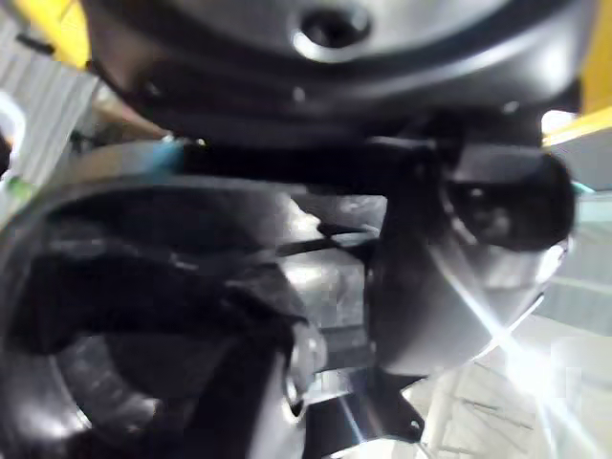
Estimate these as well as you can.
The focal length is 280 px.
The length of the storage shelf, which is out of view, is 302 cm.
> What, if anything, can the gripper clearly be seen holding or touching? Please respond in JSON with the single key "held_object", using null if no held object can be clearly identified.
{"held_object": null}
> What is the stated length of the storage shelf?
The stated length of the storage shelf is 302 cm.
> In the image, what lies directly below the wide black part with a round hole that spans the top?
Other glossy black parts
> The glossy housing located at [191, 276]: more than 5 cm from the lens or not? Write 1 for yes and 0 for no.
1
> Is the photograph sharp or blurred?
Blurred
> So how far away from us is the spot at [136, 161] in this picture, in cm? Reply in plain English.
Around 6.3 cm.
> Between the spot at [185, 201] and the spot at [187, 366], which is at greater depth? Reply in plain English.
I think the spot at [187, 366].
